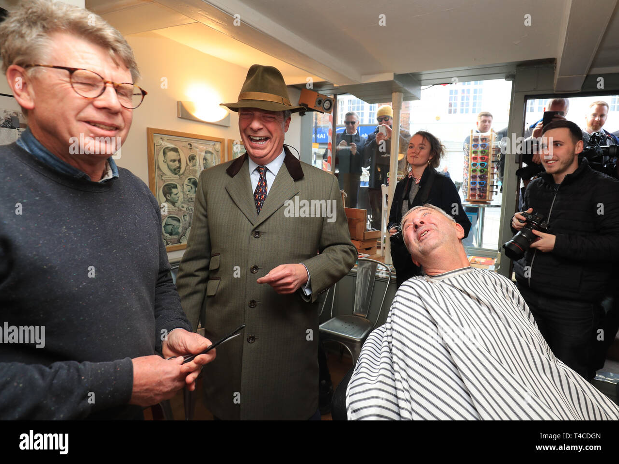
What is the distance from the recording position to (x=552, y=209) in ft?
6.82

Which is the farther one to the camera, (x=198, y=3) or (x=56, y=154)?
(x=198, y=3)

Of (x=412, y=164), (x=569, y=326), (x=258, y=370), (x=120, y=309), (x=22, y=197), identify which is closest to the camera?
(x=22, y=197)

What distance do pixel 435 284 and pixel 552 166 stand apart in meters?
1.24

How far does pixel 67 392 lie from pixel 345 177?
185 inches

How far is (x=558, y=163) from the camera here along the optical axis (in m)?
2.02

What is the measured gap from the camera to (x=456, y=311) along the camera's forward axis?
127 centimetres

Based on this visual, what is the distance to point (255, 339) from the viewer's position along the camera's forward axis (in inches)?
57.7

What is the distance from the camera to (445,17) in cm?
236

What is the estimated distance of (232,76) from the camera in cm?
380

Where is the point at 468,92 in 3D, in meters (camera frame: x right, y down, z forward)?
(1.91, -1.68, 4.24)

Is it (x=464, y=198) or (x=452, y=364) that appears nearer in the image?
(x=452, y=364)

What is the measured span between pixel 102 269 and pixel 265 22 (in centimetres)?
231

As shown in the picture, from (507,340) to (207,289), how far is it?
118 cm

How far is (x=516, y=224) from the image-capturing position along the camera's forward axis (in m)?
2.11

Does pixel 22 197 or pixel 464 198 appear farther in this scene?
pixel 464 198

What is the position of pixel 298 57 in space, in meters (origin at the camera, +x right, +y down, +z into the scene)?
(-0.10, -1.49, 3.01)

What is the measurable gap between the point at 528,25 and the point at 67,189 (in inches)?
118

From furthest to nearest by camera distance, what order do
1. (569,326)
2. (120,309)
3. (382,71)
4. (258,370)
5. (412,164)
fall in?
(382,71) → (412,164) → (569,326) → (258,370) → (120,309)

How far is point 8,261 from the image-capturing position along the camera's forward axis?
68cm

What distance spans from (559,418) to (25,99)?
153cm

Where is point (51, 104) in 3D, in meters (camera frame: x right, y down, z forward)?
(-0.53, -0.26, 0.73)

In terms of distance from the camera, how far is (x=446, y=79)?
4.17 m
